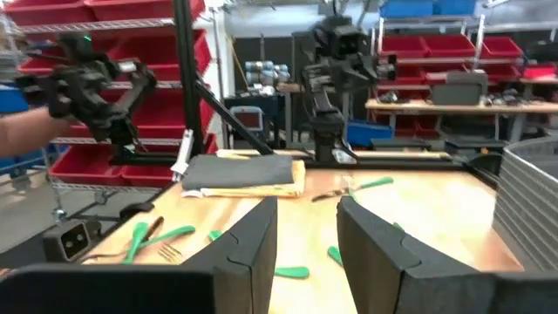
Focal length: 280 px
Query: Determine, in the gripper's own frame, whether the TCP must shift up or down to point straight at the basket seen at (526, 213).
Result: Move down.
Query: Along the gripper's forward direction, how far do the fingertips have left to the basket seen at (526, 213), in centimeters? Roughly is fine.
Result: Looks like 23 cm.
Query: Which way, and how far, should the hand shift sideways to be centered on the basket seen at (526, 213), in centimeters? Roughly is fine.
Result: Approximately 32 cm right.
